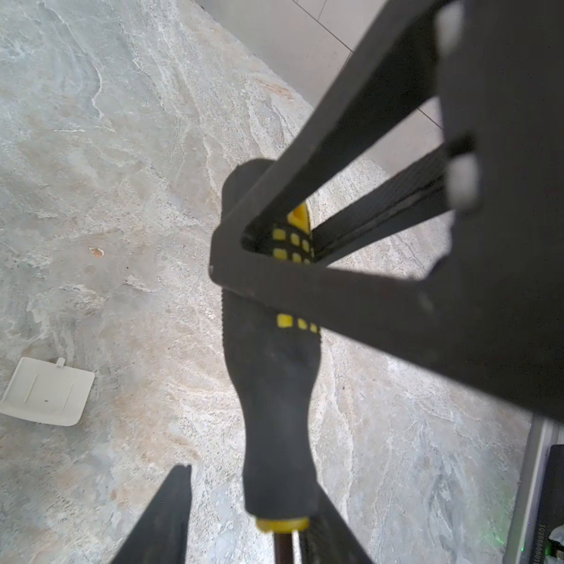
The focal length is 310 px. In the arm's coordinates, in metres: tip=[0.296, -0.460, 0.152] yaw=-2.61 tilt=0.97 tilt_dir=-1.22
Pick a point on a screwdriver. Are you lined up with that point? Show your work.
Screwdriver: pixel (276, 390)
Where the gripper would land if lowered straight down: (239, 482)
Error right in the picture ~ 0.001 m
Error up in the picture ~ 0.020 m
Picture right, in the arm's axes = (cos(yaw), sin(yaw)) = (cos(-2.61), sin(-2.61)) = (-0.862, -0.507)
Picture up, in the arm's axes = (-sin(yaw), cos(yaw)) = (0.507, -0.862)
Move = error right * picture right + error up * picture up = 0.001 * (-0.862, -0.507) + 0.020 * (0.507, -0.862) = (0.009, -0.018) m
Target = tip + move = (0.296, -0.460) + (0.009, -0.018) = (0.305, -0.478) m
Length of the move = sqrt(0.009**2 + (-0.018)**2) = 0.02012 m
Lined up (within 0.02 m)? 0.02012 >= 0.02, so no
